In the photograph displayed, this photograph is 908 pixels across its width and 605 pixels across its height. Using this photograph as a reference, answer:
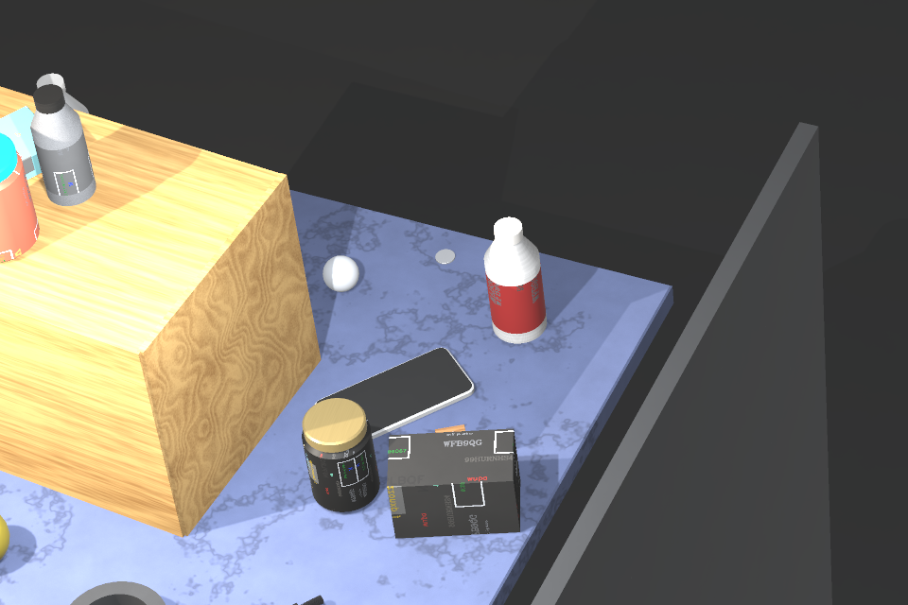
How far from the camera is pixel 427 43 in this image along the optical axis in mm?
4949

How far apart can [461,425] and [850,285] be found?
4.064 ft

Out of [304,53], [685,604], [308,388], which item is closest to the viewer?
[685,604]

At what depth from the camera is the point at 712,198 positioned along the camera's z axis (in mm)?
4650

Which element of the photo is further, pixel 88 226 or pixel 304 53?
pixel 304 53

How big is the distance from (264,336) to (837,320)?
128.4 centimetres

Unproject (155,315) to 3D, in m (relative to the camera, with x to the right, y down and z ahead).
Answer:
(-0.292, 0.012, 3.210)

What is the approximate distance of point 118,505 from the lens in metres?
3.386

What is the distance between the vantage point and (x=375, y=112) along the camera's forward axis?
15.918 feet

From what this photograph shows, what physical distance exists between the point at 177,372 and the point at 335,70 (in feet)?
5.688

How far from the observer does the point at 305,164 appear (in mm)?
4787

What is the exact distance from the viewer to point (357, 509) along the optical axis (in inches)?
132.32

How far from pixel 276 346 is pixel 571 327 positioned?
327mm

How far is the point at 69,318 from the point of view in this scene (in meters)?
3.219

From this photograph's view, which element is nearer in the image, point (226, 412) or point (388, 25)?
point (226, 412)

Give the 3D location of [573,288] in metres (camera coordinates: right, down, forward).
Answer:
(0.130, -0.015, 3.563)

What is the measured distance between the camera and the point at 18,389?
10.923ft
